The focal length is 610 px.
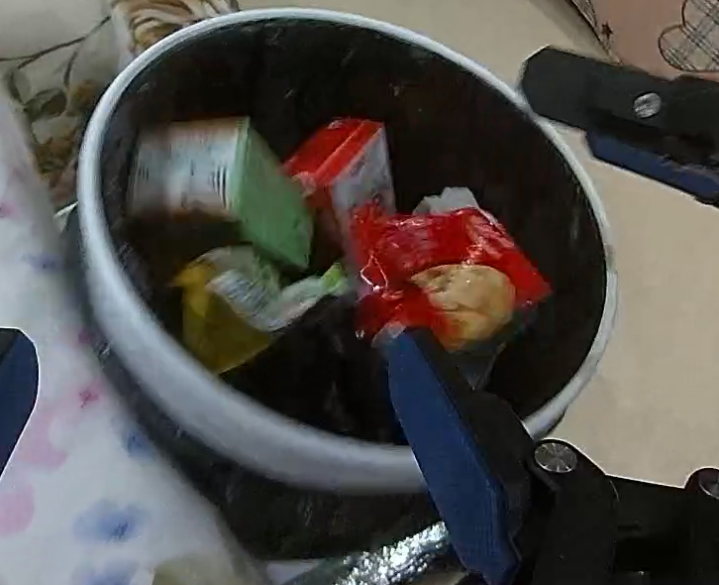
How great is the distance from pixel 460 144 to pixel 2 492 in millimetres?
244

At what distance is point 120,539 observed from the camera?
15.4 cm

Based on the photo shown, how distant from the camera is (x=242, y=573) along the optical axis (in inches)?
6.53

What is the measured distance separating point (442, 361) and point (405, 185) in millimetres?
214

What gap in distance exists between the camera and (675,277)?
103.1 cm

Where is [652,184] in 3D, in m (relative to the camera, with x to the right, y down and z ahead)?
(0.618, -0.187, 1.157)

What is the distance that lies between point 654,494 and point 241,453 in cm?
11.3

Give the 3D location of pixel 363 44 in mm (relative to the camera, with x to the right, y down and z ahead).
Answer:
(5, -113, 267)

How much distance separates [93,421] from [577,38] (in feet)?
5.105

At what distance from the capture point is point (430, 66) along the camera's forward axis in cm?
27.4

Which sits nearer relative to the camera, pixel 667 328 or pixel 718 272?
pixel 667 328

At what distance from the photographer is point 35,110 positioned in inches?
21.54

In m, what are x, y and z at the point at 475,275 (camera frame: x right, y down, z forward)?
(0.045, -0.006, 0.235)

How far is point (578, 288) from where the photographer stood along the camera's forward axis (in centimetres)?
23.6

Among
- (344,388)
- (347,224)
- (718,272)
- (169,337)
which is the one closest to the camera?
(169,337)

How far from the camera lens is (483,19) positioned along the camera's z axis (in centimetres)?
134.4

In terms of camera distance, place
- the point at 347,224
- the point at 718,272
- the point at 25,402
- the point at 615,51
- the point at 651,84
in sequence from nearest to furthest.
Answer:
1. the point at 25,402
2. the point at 651,84
3. the point at 347,224
4. the point at 718,272
5. the point at 615,51

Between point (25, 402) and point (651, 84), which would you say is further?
point (651, 84)

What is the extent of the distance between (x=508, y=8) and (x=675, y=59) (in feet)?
1.496

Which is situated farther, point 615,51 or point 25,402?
point 615,51

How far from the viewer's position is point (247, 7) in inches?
43.58

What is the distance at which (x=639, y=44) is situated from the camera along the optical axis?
1.294m

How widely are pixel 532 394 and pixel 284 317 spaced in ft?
0.322
